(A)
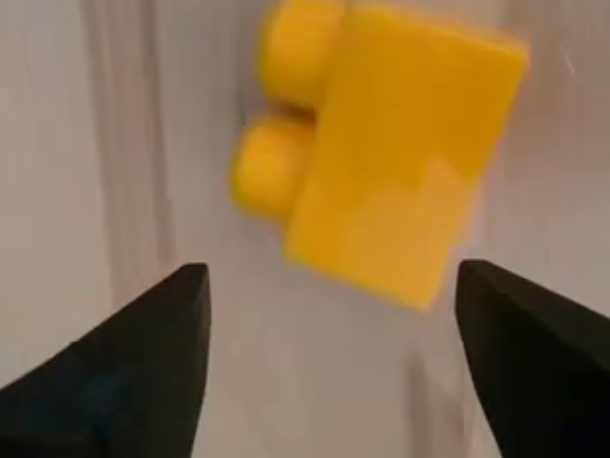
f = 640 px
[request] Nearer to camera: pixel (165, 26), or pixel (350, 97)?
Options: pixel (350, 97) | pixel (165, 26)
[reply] pixel (350, 97)
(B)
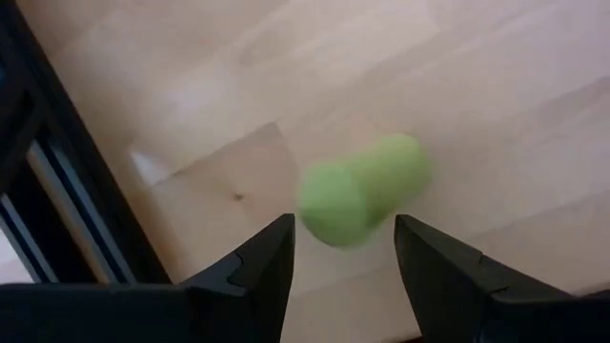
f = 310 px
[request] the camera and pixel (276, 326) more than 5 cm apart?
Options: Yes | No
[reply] Yes
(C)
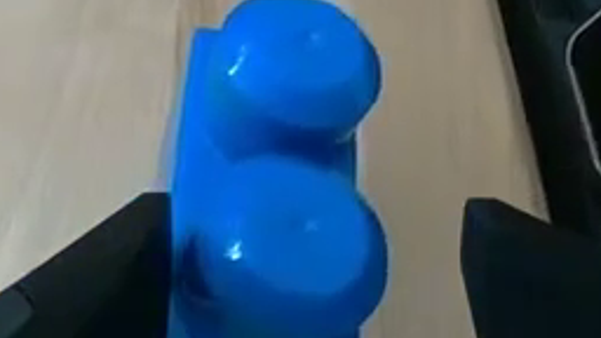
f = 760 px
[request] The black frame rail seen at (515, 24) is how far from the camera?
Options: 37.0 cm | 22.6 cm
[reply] 22.6 cm
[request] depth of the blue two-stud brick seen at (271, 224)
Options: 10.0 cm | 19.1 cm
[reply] 10.0 cm
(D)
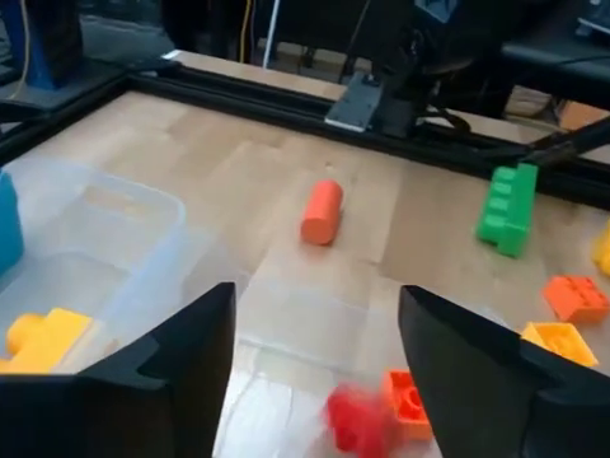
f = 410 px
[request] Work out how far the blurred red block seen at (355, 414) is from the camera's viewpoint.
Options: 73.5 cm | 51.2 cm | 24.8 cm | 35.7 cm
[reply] 24.8 cm
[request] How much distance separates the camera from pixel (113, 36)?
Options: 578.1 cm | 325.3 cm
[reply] 325.3 cm
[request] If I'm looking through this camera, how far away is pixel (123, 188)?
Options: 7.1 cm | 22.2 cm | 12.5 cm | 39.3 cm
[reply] 39.3 cm
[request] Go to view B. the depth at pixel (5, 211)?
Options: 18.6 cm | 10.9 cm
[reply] 18.6 cm
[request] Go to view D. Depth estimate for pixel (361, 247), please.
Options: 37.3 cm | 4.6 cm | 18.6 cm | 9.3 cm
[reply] 37.3 cm
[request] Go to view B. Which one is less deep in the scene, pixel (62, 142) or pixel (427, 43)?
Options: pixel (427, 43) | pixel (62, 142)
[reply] pixel (427, 43)
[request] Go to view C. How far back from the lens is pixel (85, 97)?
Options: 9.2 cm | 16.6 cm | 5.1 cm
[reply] 16.6 cm
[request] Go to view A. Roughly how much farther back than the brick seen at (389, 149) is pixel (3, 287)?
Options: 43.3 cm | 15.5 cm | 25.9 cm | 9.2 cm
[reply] 9.2 cm
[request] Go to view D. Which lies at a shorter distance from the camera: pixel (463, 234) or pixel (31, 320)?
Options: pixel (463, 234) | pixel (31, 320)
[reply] pixel (31, 320)
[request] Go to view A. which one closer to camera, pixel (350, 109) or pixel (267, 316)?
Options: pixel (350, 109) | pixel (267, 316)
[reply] pixel (350, 109)
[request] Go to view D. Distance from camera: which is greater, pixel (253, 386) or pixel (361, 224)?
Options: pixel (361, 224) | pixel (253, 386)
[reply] pixel (361, 224)
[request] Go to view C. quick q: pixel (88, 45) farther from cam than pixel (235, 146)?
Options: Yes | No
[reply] Yes
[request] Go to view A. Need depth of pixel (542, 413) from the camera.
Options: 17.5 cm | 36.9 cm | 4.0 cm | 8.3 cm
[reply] 8.3 cm
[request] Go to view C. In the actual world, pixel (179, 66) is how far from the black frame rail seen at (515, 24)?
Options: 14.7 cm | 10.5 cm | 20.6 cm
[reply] 10.5 cm
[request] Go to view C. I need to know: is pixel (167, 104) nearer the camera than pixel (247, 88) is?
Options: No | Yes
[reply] No
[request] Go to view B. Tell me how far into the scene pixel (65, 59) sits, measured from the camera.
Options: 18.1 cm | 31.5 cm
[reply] 18.1 cm
